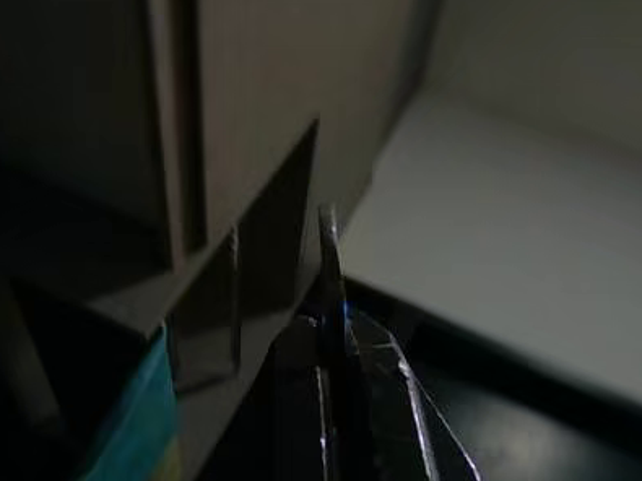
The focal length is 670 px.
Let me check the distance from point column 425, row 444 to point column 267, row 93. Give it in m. 0.727 metres.
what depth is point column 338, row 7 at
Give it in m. 0.895 metres.
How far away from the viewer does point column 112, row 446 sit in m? 0.755 metres.
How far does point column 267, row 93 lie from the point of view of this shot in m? 0.772 metres.
